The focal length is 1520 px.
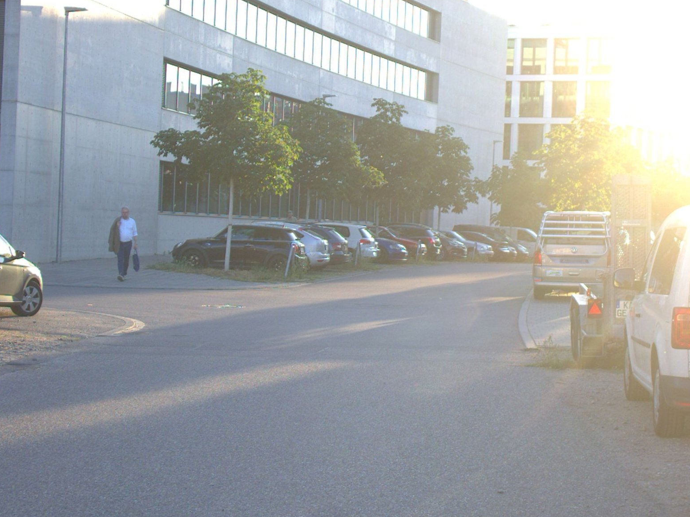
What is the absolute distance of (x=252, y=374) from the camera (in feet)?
55.1

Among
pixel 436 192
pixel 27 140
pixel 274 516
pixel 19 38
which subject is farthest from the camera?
pixel 436 192

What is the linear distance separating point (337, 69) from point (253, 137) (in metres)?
30.2

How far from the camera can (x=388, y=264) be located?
169ft

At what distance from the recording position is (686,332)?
435 inches

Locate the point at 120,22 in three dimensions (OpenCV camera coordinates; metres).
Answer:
(-6.85, -7.17, 46.53)

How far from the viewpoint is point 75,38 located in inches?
1683

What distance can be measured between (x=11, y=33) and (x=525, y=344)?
25.3m

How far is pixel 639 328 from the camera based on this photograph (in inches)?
555

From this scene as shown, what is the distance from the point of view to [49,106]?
4118 cm

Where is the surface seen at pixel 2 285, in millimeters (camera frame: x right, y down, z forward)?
(-4439, 347, 19747)

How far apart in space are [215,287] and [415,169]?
82.3ft

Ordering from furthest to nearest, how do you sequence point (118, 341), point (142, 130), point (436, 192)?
point (436, 192)
point (142, 130)
point (118, 341)

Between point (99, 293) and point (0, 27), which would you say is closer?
point (99, 293)

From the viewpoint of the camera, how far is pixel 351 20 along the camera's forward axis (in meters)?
71.8

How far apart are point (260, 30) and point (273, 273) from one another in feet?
73.1

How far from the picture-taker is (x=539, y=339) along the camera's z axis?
73.5 ft

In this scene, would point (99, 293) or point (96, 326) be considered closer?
point (96, 326)

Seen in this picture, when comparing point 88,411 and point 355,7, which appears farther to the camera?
point 355,7

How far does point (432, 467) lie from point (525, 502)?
133 centimetres

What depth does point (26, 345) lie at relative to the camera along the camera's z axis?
1961 centimetres

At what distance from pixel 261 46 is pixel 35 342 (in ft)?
137

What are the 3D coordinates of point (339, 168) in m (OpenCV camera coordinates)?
(-0.17, -2.97, 50.50)
